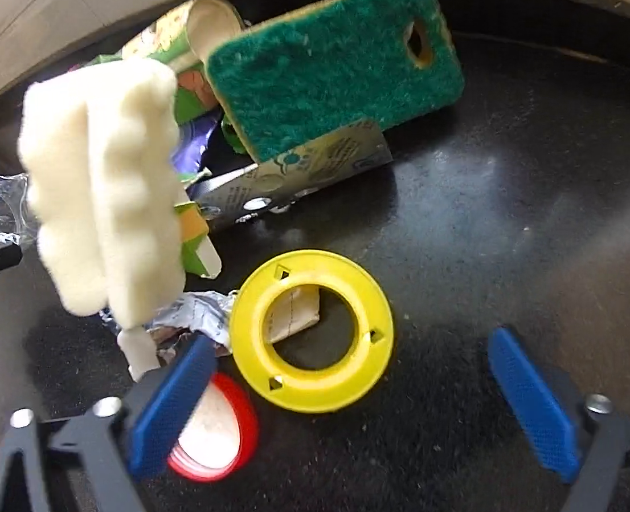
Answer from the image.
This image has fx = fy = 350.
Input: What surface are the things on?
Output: They are on a dark, smooth, slightly shiny surface with a raised rim.
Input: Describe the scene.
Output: A gripper with blue pads is over a dark surface holding a cluster of mixed items. A yellow ring sits near a red cap with a pale inside, and a green scouring sponge and a cream-white foam item lie among crumpled wrappers and packaging. Much of the right side of the surface is empty.
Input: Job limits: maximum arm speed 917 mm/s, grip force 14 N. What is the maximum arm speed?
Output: The maximum arm speed is 917 mm/s.
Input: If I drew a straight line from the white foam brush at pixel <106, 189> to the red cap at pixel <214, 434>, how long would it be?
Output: Around 113 mm, point to point.
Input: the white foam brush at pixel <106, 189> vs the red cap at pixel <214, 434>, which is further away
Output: The farther one is the red cap.
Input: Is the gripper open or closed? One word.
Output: Open
